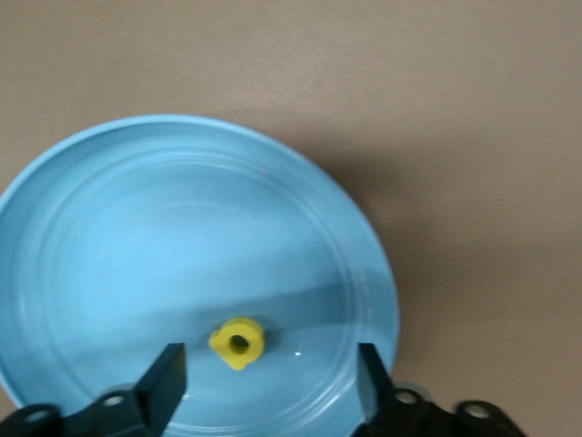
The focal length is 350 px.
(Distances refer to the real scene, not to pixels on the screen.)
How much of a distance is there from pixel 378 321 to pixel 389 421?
3.06 inches

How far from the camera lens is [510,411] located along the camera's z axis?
0.202 m

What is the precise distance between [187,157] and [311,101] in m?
0.062

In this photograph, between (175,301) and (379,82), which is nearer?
(379,82)

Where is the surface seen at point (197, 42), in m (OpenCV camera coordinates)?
(-0.042, -0.080, 0.155)

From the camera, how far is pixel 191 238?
17.4cm

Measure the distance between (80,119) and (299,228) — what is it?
0.378 feet

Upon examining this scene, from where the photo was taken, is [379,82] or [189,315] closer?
[379,82]

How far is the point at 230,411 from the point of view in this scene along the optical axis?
0.197 meters

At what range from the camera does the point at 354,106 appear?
161mm

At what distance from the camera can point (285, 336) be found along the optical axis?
185 millimetres

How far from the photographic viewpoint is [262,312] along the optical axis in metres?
0.182

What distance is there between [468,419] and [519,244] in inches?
4.37

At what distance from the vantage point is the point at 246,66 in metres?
0.157

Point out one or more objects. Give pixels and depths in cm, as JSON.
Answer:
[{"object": "blue plate", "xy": [100, 237], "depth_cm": 17.5}]

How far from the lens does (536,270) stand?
7.06 inches

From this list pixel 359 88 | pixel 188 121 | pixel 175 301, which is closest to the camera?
pixel 188 121

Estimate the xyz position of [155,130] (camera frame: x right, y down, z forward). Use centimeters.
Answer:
(-5.8, -3.9, 14.8)
